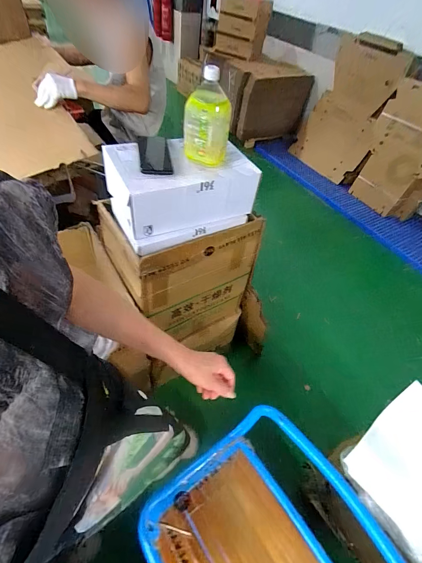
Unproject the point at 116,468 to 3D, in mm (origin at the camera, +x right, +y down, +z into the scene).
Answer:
(-165, 325, 495)

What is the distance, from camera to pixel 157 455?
62.5cm

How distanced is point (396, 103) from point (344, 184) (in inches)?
23.63

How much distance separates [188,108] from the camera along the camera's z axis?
0.65m

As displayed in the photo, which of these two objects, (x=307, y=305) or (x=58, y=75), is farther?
(x=307, y=305)

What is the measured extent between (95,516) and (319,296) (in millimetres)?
1935

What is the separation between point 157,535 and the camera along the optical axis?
1.720 ft

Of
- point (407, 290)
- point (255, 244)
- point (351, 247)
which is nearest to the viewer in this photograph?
point (255, 244)

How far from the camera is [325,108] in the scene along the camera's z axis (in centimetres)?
229.9

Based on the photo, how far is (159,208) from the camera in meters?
0.65

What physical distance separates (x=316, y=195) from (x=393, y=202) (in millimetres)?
545

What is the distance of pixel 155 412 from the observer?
0.59 meters

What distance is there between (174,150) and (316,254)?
1.66 meters

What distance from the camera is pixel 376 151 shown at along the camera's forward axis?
2.09m

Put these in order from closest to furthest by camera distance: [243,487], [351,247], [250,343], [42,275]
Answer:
[42,275] < [243,487] < [250,343] < [351,247]

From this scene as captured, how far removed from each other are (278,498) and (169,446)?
0.812 feet

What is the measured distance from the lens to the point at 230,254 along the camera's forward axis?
2.781 feet

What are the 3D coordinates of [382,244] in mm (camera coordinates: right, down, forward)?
(1265, -274, 2099)

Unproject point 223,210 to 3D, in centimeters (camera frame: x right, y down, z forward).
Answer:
(3.2, -18.3, 73.3)

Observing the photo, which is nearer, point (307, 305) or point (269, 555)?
point (269, 555)

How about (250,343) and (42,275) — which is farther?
(250,343)

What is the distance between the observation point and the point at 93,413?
0.43 metres

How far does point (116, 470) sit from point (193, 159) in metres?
0.69
